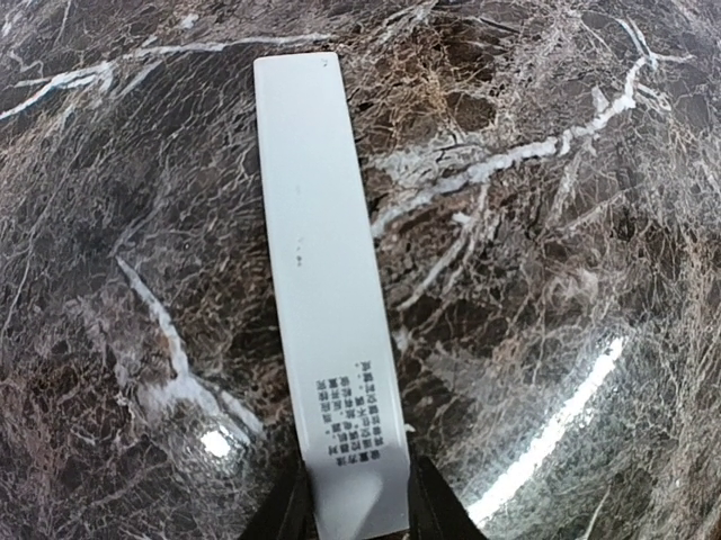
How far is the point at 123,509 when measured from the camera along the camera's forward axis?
94 millimetres

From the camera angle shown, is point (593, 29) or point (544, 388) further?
point (593, 29)

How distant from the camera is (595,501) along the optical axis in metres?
0.095

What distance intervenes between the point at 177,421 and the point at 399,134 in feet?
0.363

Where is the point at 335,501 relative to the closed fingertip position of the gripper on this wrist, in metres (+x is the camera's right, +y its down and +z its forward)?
(-0.007, 0.010, 0.002)

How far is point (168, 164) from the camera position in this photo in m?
0.114

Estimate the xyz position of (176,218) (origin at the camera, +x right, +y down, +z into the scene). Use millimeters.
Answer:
(-54, -16, 111)

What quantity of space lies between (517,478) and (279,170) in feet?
0.386

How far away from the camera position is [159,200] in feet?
0.367

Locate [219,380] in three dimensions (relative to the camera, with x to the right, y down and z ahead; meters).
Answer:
(-0.038, 0.031, 0.103)

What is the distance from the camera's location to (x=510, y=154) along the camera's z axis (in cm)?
11.5

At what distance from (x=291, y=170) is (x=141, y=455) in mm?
99

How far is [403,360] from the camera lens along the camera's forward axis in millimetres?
104

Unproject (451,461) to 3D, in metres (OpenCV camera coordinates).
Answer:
(0.029, 0.054, 0.099)

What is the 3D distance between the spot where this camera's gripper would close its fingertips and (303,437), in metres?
0.019

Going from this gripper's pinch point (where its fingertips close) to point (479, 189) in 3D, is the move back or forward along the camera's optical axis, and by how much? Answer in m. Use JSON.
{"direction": "forward", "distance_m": 0.020}

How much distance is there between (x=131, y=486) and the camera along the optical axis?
0.096 meters

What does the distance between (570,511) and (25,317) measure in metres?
0.199

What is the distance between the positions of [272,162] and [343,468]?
0.296ft

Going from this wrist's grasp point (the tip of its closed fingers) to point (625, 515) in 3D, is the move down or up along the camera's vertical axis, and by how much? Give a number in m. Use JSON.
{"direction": "down", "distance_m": 0.033}

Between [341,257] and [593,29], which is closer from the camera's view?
[341,257]

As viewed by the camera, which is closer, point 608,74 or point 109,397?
point 109,397

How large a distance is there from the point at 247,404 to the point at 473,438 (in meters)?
0.065

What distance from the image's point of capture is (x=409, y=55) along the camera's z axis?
4.79 inches

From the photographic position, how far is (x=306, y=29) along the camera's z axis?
124 millimetres
